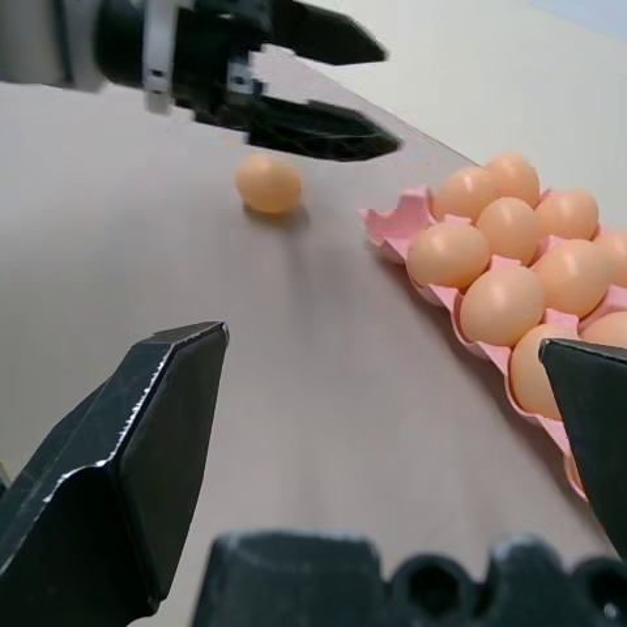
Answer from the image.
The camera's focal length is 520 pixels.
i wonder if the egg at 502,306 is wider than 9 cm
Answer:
nope
